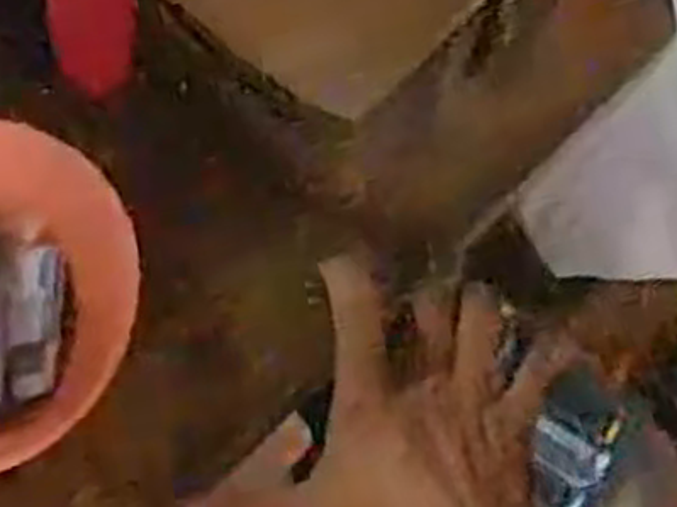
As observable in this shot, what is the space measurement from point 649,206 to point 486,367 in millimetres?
271

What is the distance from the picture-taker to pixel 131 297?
56.3 cm

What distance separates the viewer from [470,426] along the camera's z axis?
0.544 meters

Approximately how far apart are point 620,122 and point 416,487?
0.333 m

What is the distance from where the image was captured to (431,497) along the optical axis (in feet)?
1.731

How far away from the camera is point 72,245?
0.597 meters

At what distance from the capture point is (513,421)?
56.0cm

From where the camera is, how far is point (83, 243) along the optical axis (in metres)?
0.597

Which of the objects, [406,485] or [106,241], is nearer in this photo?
[406,485]

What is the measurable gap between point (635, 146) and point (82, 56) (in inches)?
15.20

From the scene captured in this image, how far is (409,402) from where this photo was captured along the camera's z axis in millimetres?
547

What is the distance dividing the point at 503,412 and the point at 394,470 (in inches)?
2.18

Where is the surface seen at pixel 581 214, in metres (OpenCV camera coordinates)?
(0.159, -0.026, 0.849)

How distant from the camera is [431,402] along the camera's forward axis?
21.46 inches

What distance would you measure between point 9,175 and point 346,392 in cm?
18.6

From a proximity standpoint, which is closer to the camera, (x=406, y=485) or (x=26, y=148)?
(x=406, y=485)

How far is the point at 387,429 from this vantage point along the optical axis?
0.546 meters

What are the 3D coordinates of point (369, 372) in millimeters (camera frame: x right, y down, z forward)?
(13, 50, 553)

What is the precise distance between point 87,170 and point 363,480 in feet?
0.625

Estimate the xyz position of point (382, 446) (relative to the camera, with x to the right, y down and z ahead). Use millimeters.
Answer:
(18, 80, 544)
